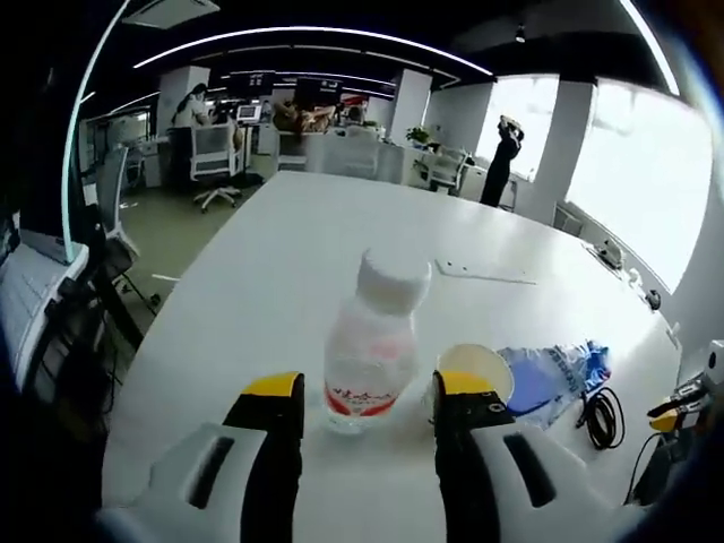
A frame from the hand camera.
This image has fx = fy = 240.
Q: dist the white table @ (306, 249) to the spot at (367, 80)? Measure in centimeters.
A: About 611.1 centimeters apart.
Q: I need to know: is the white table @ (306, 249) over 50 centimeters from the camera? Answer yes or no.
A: No.
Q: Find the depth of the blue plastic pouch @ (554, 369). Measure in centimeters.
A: Its depth is about 25.6 centimeters.
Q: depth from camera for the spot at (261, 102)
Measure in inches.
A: 91.5 inches or so.
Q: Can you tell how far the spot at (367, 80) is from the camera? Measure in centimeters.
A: Looks like 448.2 centimeters.
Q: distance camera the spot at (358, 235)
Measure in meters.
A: 0.492 meters from the camera.
